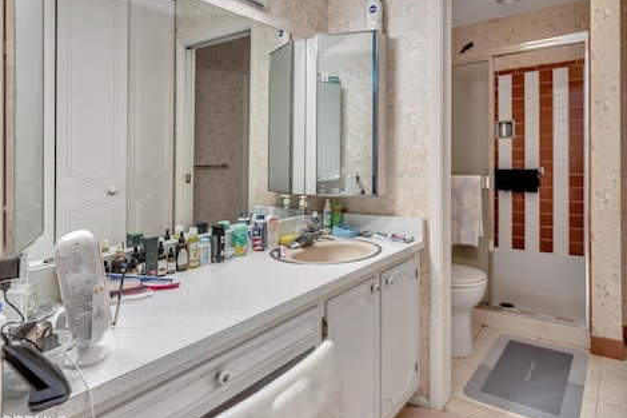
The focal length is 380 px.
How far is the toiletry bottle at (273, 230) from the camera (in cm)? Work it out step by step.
Edge pixels: (272, 207), (273, 248)
Real span ≈ 18.2 cm
Apparent span = √((273 - 272)² + (248 - 207)²) = 41 px
Depth = focal length × real span / apparent span = 380 × 18.2 / 41 = 168.7 cm
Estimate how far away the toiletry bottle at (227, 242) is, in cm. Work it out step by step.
Edge pixels: (224, 219), (231, 258)
Real span ≈ 15.7 cm
Apparent span = √((231 - 224)² + (258 - 219)²) = 40 px
Depth = focal length × real span / apparent span = 380 × 15.7 / 40 = 149.2 cm
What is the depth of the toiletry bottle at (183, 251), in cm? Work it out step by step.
Edge pixels: (181, 230), (182, 271)
Real span ≈ 14.1 cm
Apparent span = √((182 - 181)² + (271 - 230)²) = 41 px
Depth = focal length × real span / apparent span = 380 × 14.1 / 41 = 130.7 cm
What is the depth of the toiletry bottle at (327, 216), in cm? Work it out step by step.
Edge pixels: (327, 198), (327, 235)
Real span ≈ 19.2 cm
Apparent span = 235 - 198 = 37 px
Depth = focal length × real span / apparent span = 380 × 19.2 / 37 = 197.2 cm
